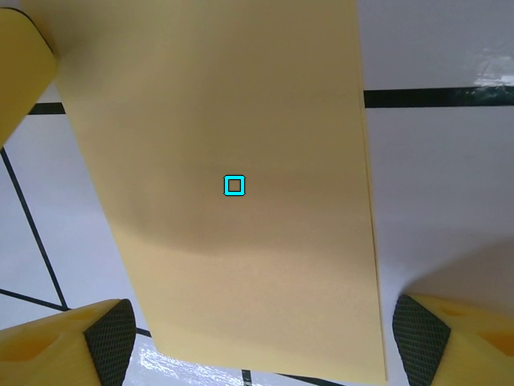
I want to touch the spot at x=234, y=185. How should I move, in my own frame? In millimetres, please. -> left 9 millimeters / up 33 millimeters / forward 19 millimeters
